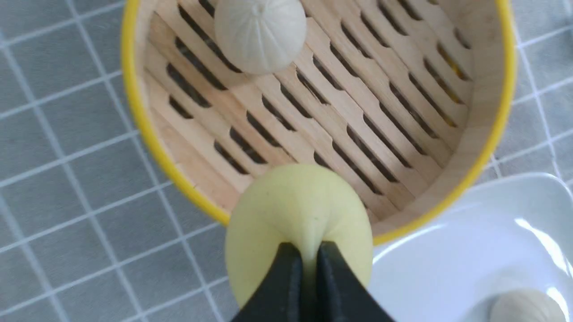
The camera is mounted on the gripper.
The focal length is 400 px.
What's the camera depth reading for the surface at (209, 175)?
Answer:
about 23.8 centimetres
camera to the surface at (241, 294) distance pls
Answer:
about 12.3 centimetres
I'd like the distance from the camera to the surface at (117, 193).
Answer:
about 26.8 centimetres
Check whether the distance from the camera to the surface at (280, 147) exceeds 60 centimetres. Answer yes or no.
Answer:
no
Give me the depth of the surface at (66, 47).
Answer:
about 25.3 centimetres
